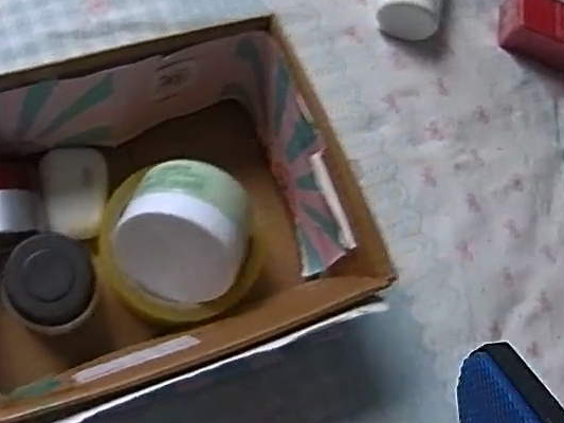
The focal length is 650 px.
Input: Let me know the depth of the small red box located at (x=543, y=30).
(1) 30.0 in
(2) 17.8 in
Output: 2
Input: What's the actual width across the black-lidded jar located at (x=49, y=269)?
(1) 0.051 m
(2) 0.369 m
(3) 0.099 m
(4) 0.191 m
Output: 1
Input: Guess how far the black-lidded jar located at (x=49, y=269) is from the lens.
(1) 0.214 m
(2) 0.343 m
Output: 2
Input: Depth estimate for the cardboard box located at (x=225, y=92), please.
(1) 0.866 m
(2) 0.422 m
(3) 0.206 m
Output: 2
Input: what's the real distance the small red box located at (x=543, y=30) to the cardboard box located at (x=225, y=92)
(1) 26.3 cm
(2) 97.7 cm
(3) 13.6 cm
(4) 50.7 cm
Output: 1
